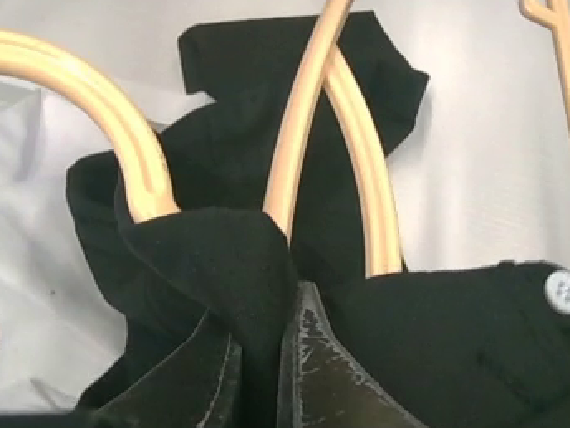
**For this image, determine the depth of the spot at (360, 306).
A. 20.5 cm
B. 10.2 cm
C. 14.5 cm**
C

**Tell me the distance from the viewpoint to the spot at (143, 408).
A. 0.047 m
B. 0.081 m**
B

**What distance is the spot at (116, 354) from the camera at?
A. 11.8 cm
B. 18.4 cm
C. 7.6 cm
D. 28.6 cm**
D

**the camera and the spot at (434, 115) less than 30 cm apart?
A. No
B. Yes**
A

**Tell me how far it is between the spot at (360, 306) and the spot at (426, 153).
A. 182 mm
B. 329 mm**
B

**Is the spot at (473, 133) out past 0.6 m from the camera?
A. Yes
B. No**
B

